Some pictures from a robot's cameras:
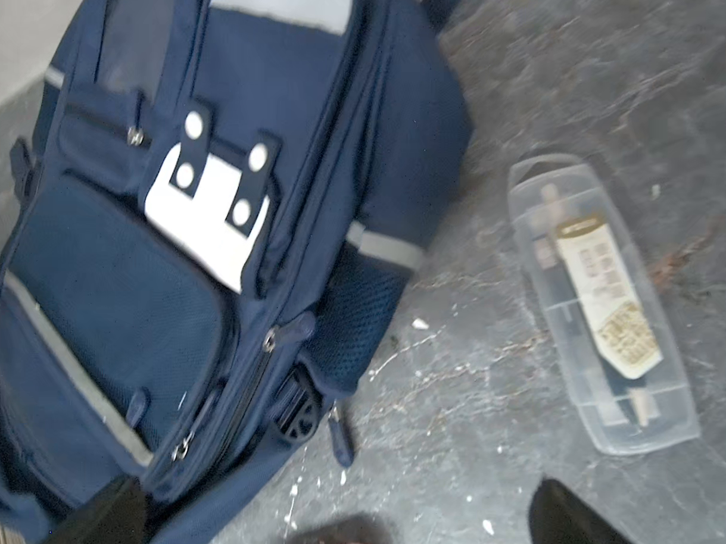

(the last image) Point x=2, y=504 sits 28.7 cm from the camera.
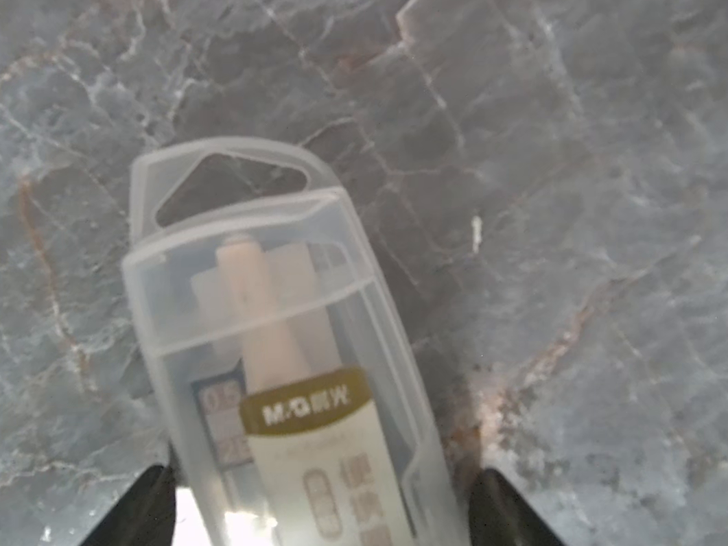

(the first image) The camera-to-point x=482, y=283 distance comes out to 23.4 cm.
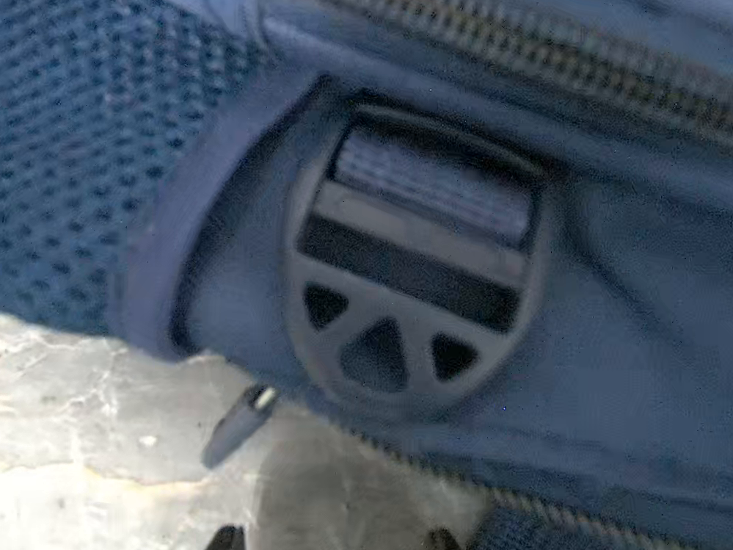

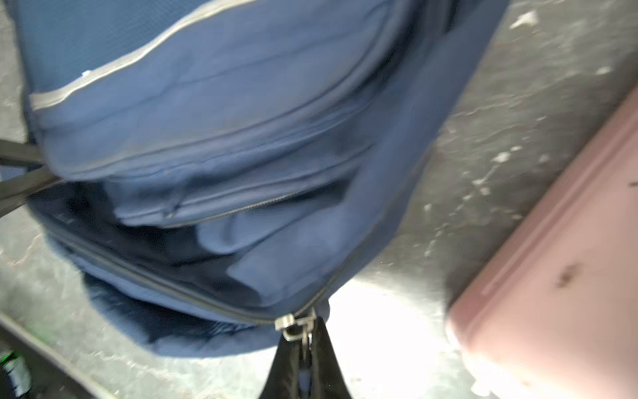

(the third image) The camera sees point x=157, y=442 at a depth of 10.7 cm.
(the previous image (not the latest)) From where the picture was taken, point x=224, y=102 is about 6.6 cm away.
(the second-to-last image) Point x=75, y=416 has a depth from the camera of 10.9 cm.
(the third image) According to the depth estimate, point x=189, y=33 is 6.8 cm from the camera.
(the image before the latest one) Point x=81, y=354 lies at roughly 10.9 cm from the camera.
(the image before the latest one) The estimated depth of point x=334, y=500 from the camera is 10.1 cm.
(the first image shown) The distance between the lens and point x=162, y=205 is 27.3 cm.
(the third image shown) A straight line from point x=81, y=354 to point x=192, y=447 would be 3.3 cm long.
